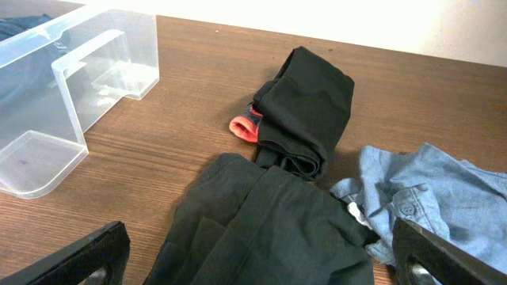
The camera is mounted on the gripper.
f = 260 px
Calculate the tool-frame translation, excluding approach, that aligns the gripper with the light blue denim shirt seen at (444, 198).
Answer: 17.1cm to the right; 6.9cm down
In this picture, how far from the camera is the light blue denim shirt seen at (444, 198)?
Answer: ~22.6cm
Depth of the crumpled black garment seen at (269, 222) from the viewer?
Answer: ~22.1cm
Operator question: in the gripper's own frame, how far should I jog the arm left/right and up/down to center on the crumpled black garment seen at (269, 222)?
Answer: 1.5cm to the right; 8.5cm down
